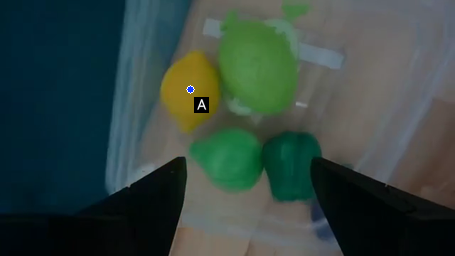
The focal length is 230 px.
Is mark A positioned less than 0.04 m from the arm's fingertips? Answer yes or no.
no
